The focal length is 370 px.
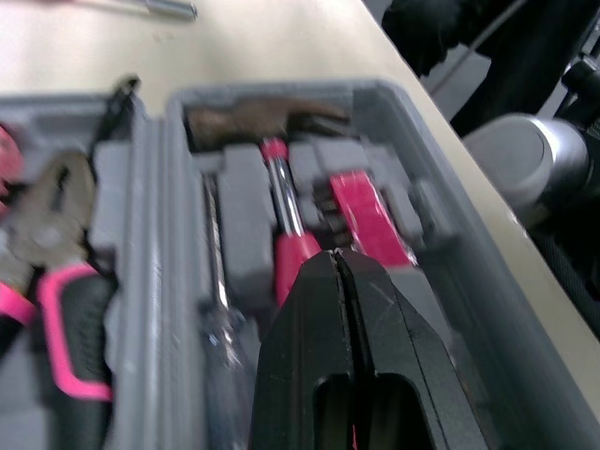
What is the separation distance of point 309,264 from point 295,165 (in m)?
0.077

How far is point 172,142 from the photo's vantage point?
152mm

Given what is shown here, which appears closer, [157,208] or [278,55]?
[157,208]

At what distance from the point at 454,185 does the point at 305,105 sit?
0.253ft

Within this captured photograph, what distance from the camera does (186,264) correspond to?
12.3 cm

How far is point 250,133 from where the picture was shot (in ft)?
0.541

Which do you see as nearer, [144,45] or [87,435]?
[87,435]

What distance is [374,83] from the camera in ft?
0.602

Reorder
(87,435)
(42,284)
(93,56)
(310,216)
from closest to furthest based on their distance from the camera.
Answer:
1. (87,435)
2. (42,284)
3. (310,216)
4. (93,56)

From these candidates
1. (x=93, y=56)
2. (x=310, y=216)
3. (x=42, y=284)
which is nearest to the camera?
(x=42, y=284)

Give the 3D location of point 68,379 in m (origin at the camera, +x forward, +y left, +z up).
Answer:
(0.099, 0.063, -0.042)

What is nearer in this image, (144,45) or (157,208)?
(157,208)

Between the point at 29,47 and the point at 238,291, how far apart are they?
0.733ft

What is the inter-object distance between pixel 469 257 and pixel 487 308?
0.064 ft

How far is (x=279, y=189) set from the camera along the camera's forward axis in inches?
5.81

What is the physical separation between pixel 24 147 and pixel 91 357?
0.106 meters

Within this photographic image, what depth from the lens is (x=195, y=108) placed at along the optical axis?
6.55 inches

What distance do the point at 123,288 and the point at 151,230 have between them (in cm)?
2.3

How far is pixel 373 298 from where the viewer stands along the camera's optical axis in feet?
0.232

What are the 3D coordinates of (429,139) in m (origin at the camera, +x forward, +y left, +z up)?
(0.163, -0.057, 0.039)

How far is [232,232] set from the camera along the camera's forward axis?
0.133 metres

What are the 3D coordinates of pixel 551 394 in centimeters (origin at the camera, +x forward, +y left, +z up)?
(10.5, -7.3, -4.9)

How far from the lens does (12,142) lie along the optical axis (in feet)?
0.489
